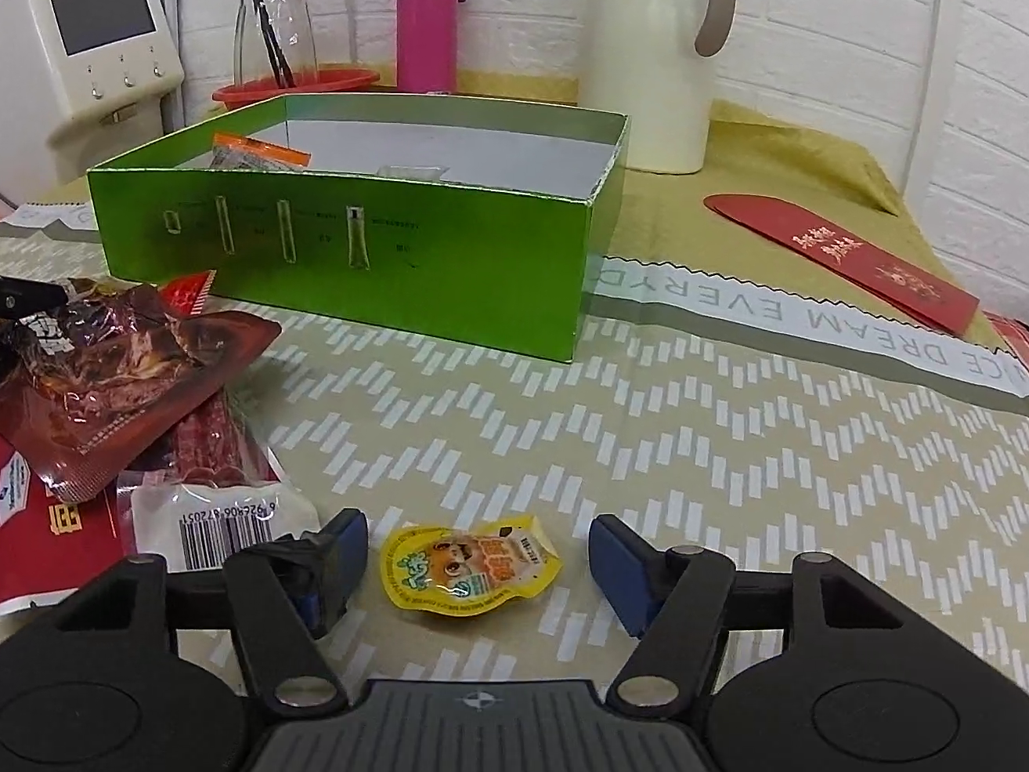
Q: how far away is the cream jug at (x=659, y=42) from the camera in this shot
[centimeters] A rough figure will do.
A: 43
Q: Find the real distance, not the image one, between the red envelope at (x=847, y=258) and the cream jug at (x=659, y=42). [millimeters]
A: 242
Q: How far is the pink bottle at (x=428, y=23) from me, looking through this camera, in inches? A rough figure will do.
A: 20
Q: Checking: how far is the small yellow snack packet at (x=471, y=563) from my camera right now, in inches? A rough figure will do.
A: 6
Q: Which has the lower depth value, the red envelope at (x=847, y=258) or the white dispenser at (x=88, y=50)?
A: red envelope
